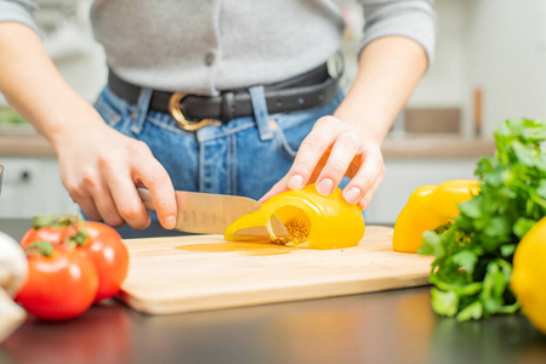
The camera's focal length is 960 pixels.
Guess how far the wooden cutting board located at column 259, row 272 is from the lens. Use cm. Roughly 74.9 cm from the viewpoint.
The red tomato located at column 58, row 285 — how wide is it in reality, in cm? Roughly 5.4 cm.
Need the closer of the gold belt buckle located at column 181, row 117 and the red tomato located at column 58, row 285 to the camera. Looks like the red tomato.
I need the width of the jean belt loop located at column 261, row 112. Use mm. It measures about 16 mm.
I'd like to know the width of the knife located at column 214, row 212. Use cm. The knife located at column 214, row 212: about 3.7 cm.
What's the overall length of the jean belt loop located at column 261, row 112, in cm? Probably 5.7 cm.
